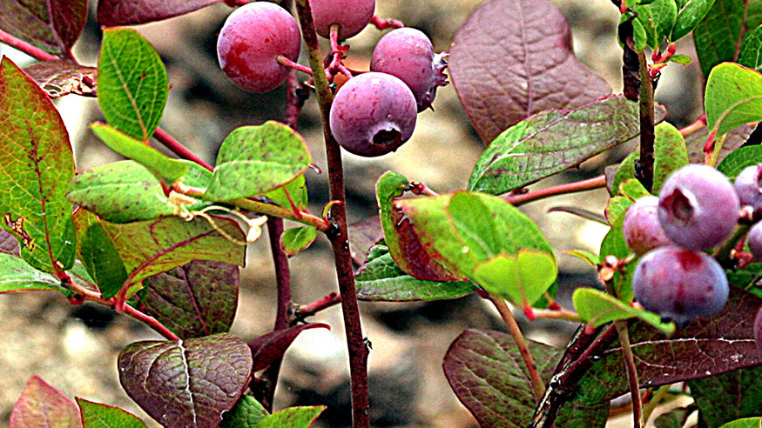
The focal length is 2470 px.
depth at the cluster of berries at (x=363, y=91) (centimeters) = 25.6
